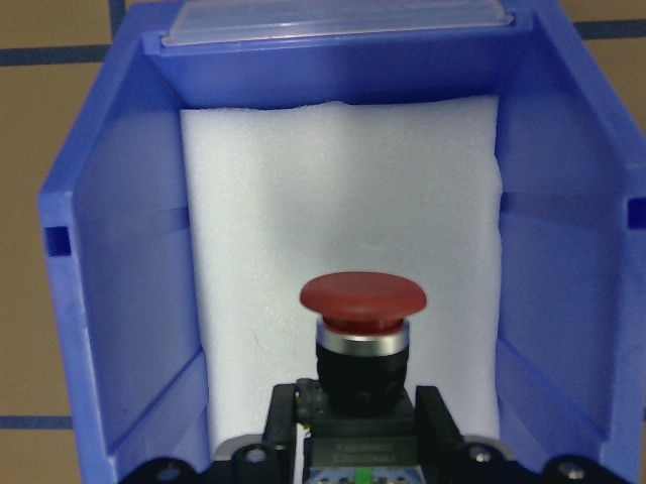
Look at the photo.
How far is the red-capped button from where the picture was taken? Answer in inches. No need to be exact.
5
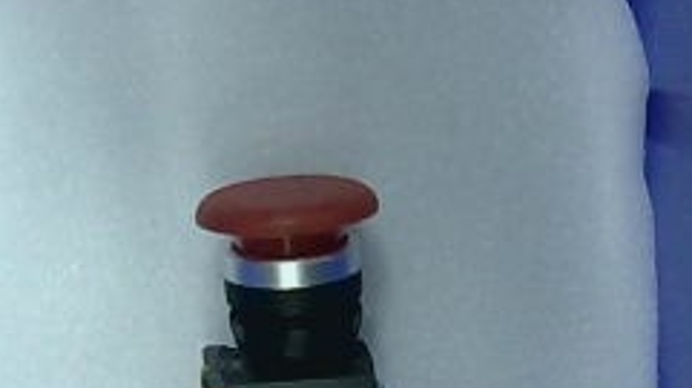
How far is the red-capped button from where the picture was taken? Answer in inches. No need to be exact.
10
